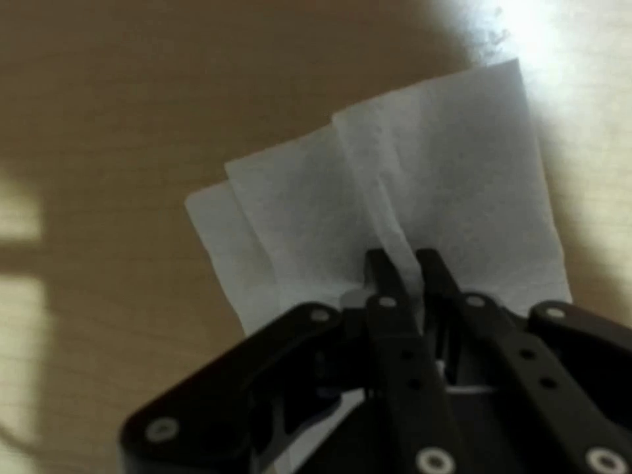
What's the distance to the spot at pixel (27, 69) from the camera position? ~17.3 cm
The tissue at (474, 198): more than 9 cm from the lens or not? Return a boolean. True
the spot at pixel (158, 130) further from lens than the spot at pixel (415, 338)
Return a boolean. True
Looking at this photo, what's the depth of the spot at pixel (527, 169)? ~16.3 cm
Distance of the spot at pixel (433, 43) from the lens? ~16.5 cm
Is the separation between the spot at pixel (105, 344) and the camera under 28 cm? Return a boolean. True
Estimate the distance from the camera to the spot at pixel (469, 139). ~16.3 cm
